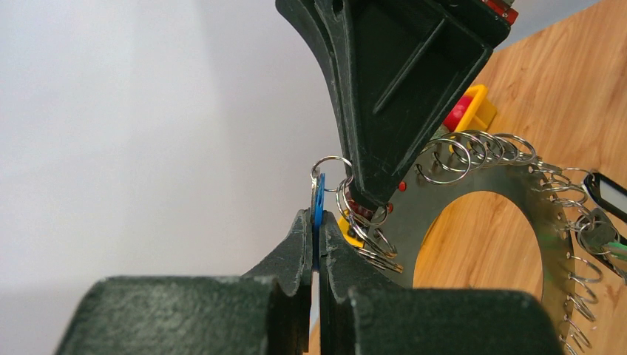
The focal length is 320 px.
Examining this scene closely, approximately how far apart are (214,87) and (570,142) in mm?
649

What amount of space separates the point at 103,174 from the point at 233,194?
0.820 ft

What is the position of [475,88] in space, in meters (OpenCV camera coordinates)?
(0.291, -0.171, 0.591)

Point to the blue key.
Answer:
(317,196)

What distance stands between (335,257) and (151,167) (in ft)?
2.15

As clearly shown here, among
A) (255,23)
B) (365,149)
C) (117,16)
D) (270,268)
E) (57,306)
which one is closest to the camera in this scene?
(270,268)

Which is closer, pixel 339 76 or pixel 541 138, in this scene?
pixel 339 76

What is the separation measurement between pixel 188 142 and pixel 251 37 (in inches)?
11.16

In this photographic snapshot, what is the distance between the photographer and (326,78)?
0.515ft

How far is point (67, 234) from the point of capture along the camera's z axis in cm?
58.9

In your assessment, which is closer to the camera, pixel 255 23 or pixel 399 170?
pixel 399 170

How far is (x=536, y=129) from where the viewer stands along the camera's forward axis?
49.8 centimetres

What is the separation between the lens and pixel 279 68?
0.75 meters

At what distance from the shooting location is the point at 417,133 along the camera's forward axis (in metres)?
0.13

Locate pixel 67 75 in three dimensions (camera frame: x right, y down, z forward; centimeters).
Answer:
(-48.2, -20.2, 60.5)

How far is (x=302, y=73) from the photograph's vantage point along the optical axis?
2.531ft

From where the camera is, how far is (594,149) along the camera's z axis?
40.0 cm

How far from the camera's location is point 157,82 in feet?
2.16
